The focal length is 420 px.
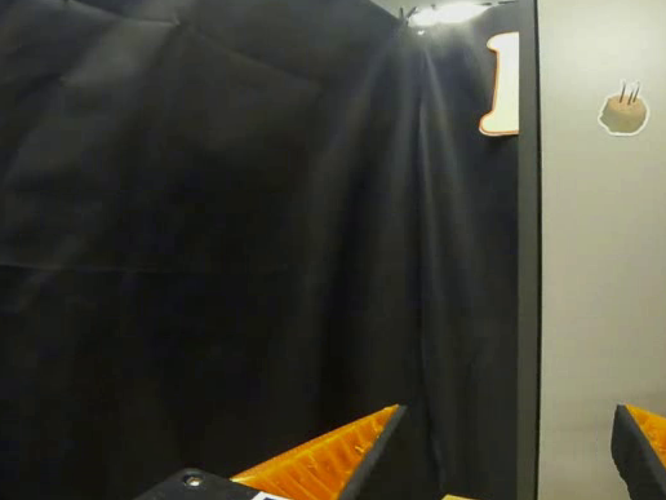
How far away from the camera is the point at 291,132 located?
0.76 m

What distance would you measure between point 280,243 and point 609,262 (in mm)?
592

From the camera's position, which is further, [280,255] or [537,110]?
[280,255]

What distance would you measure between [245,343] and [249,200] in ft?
0.87

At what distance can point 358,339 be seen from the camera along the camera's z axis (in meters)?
0.91

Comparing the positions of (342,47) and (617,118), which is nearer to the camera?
(617,118)

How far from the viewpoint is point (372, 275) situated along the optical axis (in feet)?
3.11

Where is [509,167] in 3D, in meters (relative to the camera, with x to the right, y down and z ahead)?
(0.418, -0.230, 0.912)

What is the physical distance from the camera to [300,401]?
76.4 centimetres

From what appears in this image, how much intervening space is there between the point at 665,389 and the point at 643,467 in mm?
196

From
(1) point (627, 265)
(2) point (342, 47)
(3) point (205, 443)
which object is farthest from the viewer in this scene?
(2) point (342, 47)

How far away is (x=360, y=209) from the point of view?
3.025 feet

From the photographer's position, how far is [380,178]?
0.97 meters

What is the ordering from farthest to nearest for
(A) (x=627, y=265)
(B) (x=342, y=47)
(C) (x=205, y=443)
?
(B) (x=342, y=47)
(C) (x=205, y=443)
(A) (x=627, y=265)

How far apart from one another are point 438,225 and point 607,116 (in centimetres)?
80.1

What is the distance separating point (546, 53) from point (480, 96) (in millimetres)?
762

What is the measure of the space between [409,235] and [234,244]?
1.747 ft

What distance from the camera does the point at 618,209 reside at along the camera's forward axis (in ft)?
0.76

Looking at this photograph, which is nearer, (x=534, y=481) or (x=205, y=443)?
(x=534, y=481)

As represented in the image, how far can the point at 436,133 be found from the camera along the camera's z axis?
40.79 inches

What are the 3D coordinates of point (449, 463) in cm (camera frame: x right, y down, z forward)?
(27.2, 71.3, 104.1)

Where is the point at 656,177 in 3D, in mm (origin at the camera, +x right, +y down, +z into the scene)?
(216, -57, 214)

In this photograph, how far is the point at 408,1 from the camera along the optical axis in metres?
1.07
